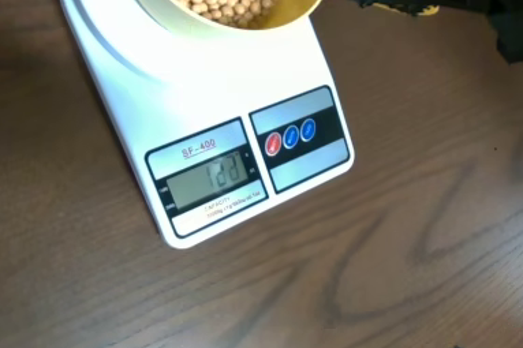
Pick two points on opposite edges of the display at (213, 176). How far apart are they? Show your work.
True size: about 5.0 cm
Edges: (172, 194), (243, 165)
Size in pixels = sqrt((243 - 172)^2 + (194 - 165)^2) = 77 px
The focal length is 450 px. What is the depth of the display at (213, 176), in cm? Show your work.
Depth = focal length * true size / size in pixels = 450 * 5.0 / 77 = 29.2 cm
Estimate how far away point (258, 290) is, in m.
0.302
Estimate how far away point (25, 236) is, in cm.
24.9
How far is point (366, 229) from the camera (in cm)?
33.9
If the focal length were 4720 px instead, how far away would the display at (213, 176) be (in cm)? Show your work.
Depth = focal length * true size / size in pixels = 4720 * 5.0 / 77 = 306.5 cm
